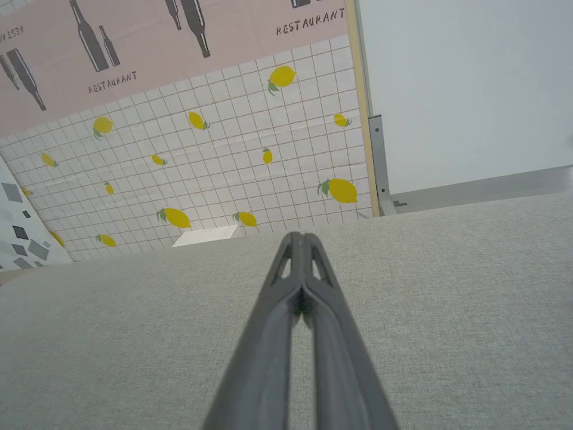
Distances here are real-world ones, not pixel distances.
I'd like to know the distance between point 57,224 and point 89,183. 27.3 centimetres.
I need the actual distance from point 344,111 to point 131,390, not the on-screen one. 74.6 centimetres.
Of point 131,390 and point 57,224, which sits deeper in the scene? Point 57,224.
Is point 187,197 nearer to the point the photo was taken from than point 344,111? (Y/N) N.
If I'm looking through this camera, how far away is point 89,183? 102.2 centimetres.
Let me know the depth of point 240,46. 75.8 centimetres.
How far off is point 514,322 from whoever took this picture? 20.6 centimetres.
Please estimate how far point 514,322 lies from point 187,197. 93.9 centimetres.
